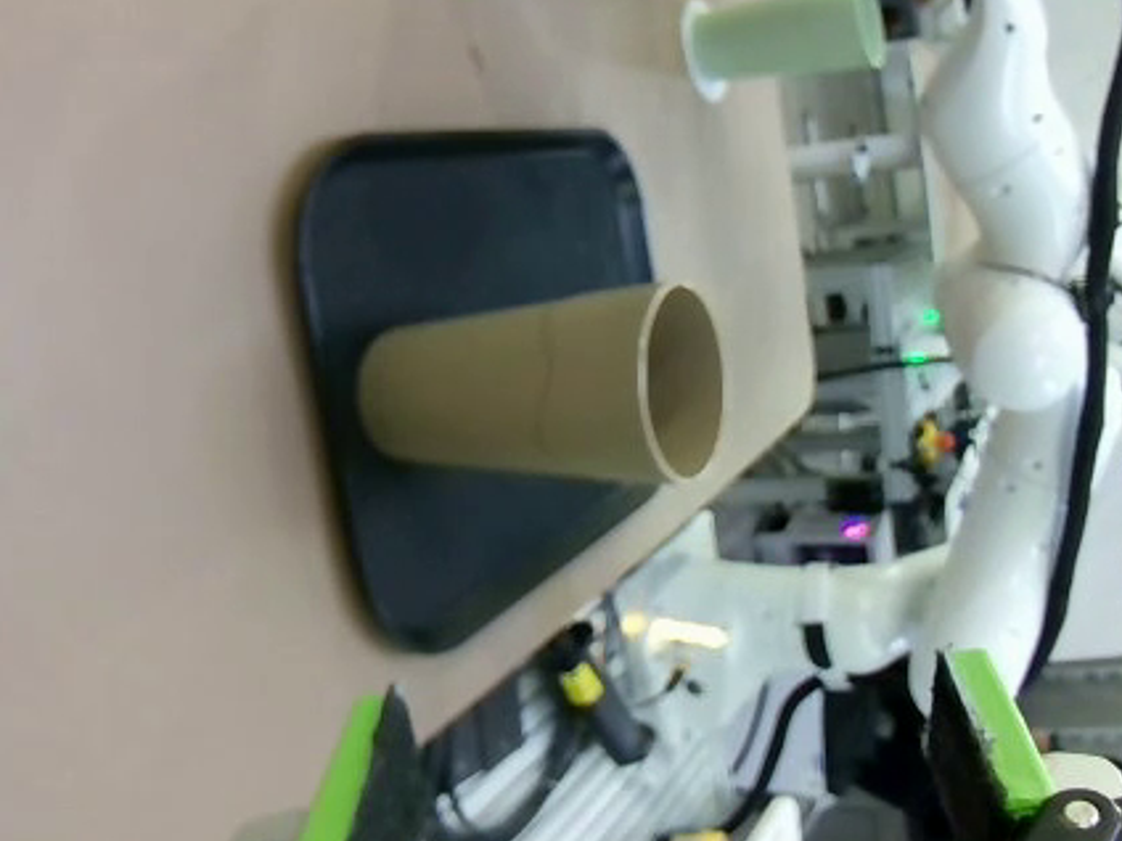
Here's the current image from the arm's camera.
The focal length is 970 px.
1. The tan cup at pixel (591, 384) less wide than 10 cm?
yep
